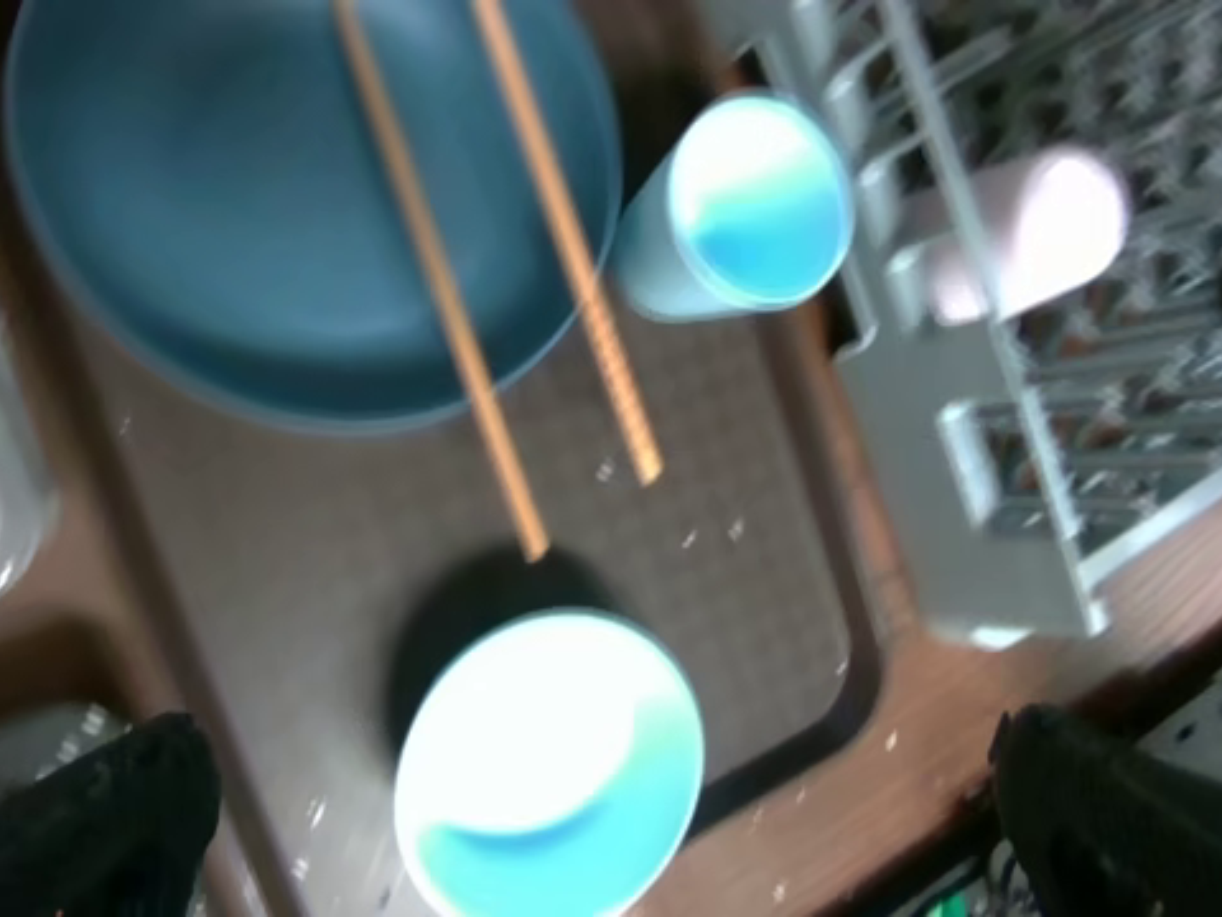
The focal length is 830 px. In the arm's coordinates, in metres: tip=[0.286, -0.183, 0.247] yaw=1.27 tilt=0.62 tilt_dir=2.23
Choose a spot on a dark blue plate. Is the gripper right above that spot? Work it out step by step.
Dark blue plate: pixel (189, 138)
Going straight down, the gripper lands at: (355, 569)
Offset right in the picture ≈ -0.064 m
Offset up in the picture ≈ 0.162 m
Picture right, in the arm's axes = (cos(yaw), sin(yaw)) = (cos(1.27), sin(1.27)) = (0.296, 0.955)
Picture up, in the arm's axes = (-sin(yaw), cos(yaw)) = (-0.955, 0.296)
Move = offset right * picture right + offset up * picture up = -0.064 * (0.296, 0.955) + 0.162 * (-0.955, 0.296) = (-0.174, -0.013) m
Goal = tip + move = (0.286, -0.183) + (-0.174, -0.013) = (0.112, -0.196) m
Distance to move = sqrt((-0.174)^2 + (-0.013)^2) = 0.174 m
Lined up (within 0.02 m)? 0.174 >= 0.02, so no
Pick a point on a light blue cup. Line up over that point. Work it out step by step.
Light blue cup: pixel (737, 225)
Going straight down, the gripper lands at: (355, 569)
Offset right in the picture ≈ 0.150 m
Offset up in the picture ≈ 0.146 m
Picture right, in the arm's axes = (cos(yaw), sin(yaw)) = (cos(1.27), sin(1.27)) = (0.296, 0.955)
Picture up, in the arm's axes = (-sin(yaw), cos(yaw)) = (-0.955, 0.296)
Move = offset right * picture right + offset up * picture up = 0.150 * (0.296, 0.955) + 0.146 * (-0.955, 0.296) = (-0.095, 0.186) m
Goal = tip + move = (0.286, -0.183) + (-0.095, 0.186) = (0.191, 0.003) m
Distance to move = sqrt((-0.095)^2 + 0.186^2) = 0.209 m
Lined up before moving (within 0.02 m)? 0.209 >= 0.02, so no
